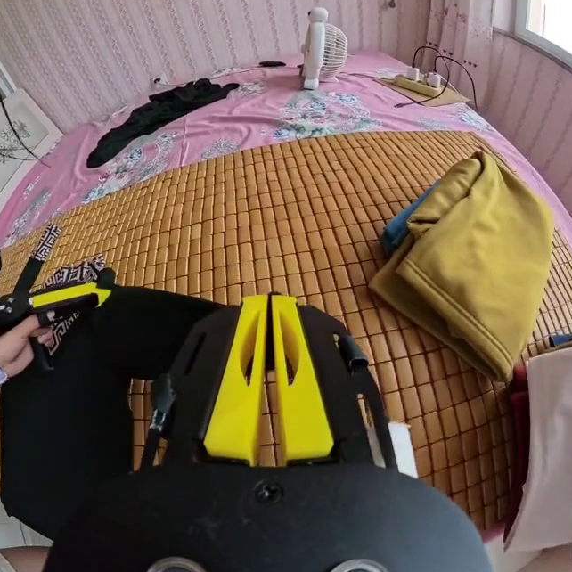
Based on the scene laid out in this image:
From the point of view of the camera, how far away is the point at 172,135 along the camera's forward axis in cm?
71.2

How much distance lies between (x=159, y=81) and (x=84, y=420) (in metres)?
1.76

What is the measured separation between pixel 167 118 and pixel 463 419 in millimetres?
1211

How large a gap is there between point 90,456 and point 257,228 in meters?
0.50

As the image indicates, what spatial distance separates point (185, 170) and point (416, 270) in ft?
1.92

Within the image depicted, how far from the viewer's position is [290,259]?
40.7 cm

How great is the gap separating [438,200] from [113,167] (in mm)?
942

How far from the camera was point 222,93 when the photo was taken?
83.8cm

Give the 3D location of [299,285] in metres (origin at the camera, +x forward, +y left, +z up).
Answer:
(0.381, -0.021, 0.001)

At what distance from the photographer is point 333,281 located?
382 millimetres

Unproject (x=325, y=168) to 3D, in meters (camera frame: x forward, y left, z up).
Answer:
(0.512, -0.089, 0.256)

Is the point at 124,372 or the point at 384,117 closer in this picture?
the point at 124,372

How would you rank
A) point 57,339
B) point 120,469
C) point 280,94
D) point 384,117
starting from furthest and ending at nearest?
point 280,94, point 384,117, point 57,339, point 120,469

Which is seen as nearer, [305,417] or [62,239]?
[305,417]

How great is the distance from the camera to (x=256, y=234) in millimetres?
440

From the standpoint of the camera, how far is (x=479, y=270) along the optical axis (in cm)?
25.8

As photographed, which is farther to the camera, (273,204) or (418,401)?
(273,204)

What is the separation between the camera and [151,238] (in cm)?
47.5

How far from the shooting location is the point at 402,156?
0.52 meters

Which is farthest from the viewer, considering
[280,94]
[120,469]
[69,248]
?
[280,94]

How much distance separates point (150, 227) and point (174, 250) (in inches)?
4.35

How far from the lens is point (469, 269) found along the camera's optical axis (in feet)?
0.86

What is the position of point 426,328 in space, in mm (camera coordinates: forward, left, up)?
(314, -195, -57)
